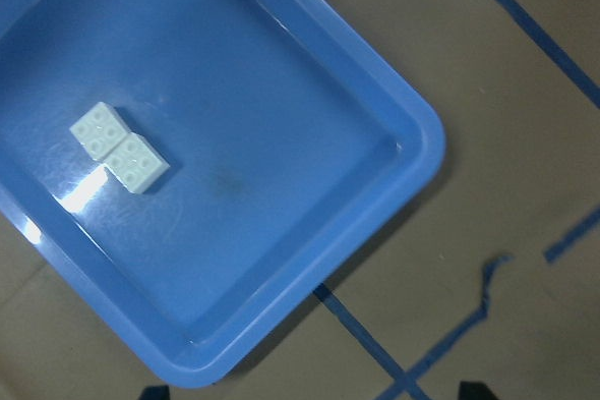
side shift to align with the blocks at (x=100, y=130) (meters; count right as positive) = -0.142
Image vertical correction to aim the fingers at the blocks at (x=100, y=130) = up
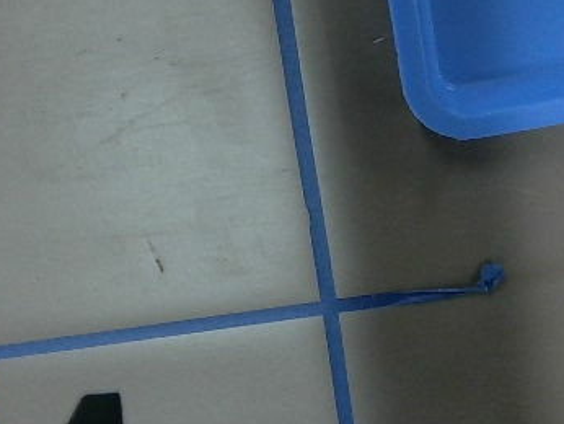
side shift to align with the tray at (x=426, y=61) (meters; use signs: + is right) = 0.056
Image vertical correction to aim the fingers at the tray at (x=426, y=61) = up
